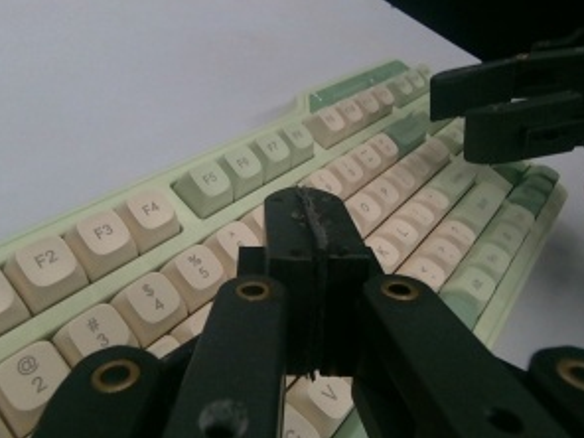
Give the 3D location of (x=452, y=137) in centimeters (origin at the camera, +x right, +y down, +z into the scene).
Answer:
(9.7, -5.0, 26.8)

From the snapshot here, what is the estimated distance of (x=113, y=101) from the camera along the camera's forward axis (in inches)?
9.16

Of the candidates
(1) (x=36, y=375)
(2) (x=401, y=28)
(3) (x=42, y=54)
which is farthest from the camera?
(2) (x=401, y=28)

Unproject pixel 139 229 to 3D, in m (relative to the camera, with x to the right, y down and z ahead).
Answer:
(-0.051, 0.004, 0.139)

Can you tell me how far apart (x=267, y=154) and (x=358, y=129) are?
7.5 centimetres

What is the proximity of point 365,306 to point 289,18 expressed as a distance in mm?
367

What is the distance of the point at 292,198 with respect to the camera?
0.12 m

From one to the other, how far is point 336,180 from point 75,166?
0.12m

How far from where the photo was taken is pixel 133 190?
0.502ft

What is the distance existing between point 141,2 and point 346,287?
0.32 meters

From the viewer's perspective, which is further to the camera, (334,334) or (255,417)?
(334,334)

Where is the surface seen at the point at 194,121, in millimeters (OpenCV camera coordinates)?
(-57, -57, 246)

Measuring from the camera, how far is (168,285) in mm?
131

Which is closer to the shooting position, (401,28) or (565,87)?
(565,87)

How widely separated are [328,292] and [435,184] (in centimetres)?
16.6

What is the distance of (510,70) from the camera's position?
0.716ft

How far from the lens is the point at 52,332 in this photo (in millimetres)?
115

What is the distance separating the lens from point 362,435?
131 mm

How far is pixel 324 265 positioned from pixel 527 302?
208mm

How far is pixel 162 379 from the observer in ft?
0.19

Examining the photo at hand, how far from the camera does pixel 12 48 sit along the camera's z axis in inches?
9.15

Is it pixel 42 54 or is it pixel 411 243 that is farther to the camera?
pixel 42 54

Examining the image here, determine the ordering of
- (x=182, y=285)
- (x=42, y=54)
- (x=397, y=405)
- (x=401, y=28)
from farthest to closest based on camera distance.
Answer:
1. (x=401, y=28)
2. (x=42, y=54)
3. (x=182, y=285)
4. (x=397, y=405)
